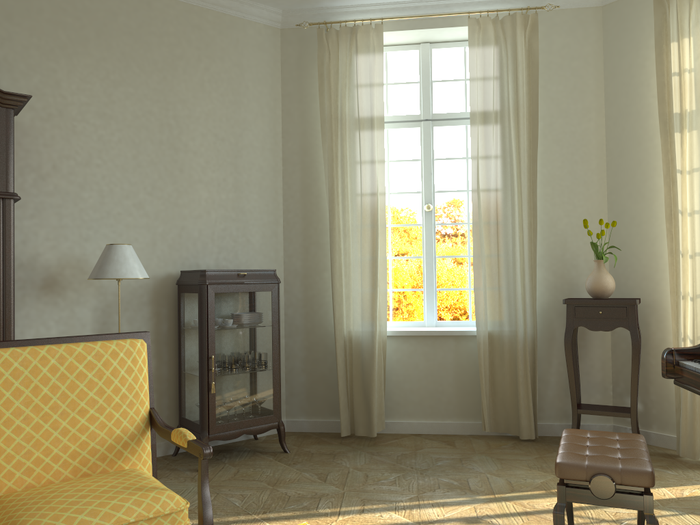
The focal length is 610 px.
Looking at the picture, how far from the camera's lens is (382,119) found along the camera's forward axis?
499 centimetres

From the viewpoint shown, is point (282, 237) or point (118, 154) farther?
point (282, 237)

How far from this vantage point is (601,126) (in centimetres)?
493

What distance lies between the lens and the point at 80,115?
426cm

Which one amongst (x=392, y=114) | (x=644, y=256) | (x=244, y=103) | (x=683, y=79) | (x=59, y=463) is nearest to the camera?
(x=59, y=463)

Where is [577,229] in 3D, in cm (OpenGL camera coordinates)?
(185, 27, -493)

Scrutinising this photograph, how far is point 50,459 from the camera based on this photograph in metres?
2.31

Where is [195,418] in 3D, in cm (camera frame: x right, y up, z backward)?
(-109, -110, -429)

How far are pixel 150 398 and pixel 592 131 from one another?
4.02 m

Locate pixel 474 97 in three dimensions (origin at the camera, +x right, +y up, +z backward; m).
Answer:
(1.00, 1.33, -4.89)

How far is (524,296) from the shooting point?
4.78 m

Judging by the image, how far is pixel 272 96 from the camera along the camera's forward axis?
17.1 feet

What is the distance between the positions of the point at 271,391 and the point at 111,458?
210 centimetres

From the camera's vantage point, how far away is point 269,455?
4.50 meters

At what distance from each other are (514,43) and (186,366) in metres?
3.58

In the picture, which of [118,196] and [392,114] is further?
[392,114]

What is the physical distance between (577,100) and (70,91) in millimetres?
3881

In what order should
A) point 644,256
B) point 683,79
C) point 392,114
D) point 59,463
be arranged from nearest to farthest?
point 59,463
point 683,79
point 644,256
point 392,114

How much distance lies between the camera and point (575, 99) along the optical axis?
496 cm

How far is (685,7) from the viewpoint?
4.26 meters

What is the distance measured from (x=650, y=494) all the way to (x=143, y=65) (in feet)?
13.9

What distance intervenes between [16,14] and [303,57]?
220 centimetres

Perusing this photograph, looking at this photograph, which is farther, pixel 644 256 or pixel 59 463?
pixel 644 256
